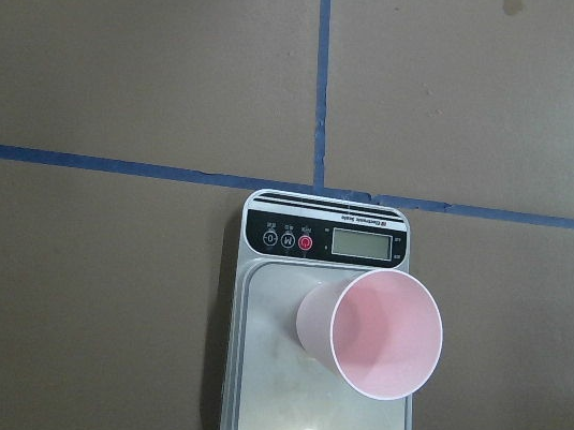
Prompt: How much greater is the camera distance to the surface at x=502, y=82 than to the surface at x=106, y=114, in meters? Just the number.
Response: 0.135

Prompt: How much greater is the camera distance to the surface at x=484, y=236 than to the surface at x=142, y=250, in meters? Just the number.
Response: 0.108

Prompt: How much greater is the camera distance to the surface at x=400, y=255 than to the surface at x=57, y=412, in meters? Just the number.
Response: 0.083

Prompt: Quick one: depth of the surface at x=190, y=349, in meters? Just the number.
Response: 0.378

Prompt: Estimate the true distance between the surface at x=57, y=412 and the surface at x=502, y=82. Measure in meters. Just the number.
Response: 0.495

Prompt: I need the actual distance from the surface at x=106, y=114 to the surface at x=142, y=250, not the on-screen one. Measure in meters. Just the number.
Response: 0.107

